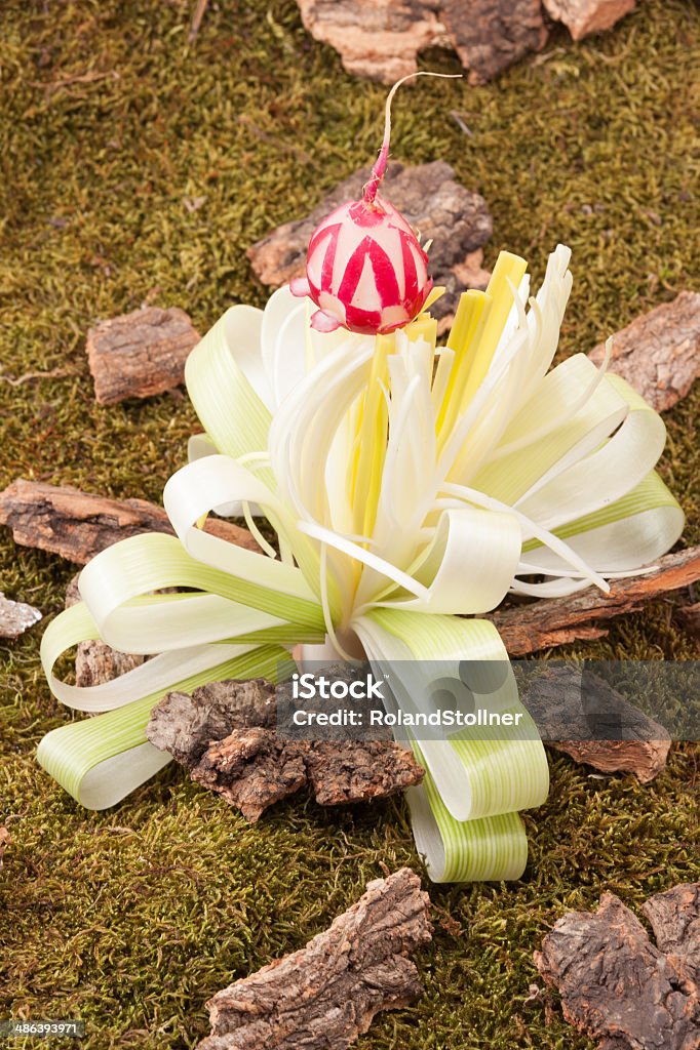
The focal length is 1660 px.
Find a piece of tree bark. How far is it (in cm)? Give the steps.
Pixel: (266, 756)
Opposite edges: (150, 720), (416, 783)
Apparent size = √((416 − 150)² + (783 − 720)²) = 273 px
True size ≈ 6.4 cm
Depth = focal length × true size / apparent size = 1660 × 6.4 / 273 = 38.9 cm
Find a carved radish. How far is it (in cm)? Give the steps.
Pixel: (366, 259)
Opposite edges: (352, 331), (398, 81)
Apparent size = √((398 − 352)² + (331 − 81)²) = 254 px
True size ≈ 5.5 cm
Depth = focal length × true size / apparent size = 1660 × 5.5 / 254 = 35.9 cm
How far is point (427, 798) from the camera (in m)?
0.407
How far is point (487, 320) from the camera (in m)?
0.398
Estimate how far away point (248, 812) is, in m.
0.395
